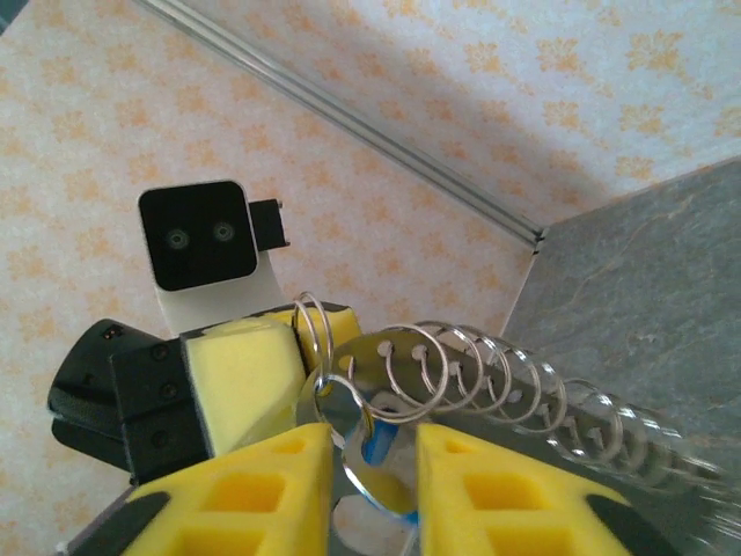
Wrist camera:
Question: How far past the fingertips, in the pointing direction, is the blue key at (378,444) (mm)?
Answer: around 6 millimetres

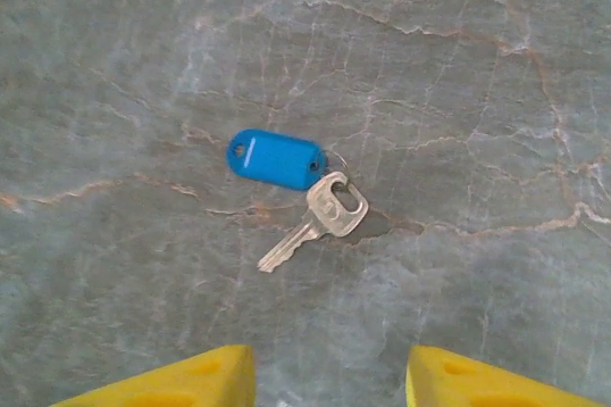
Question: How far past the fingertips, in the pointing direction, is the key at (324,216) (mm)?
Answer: around 90 millimetres

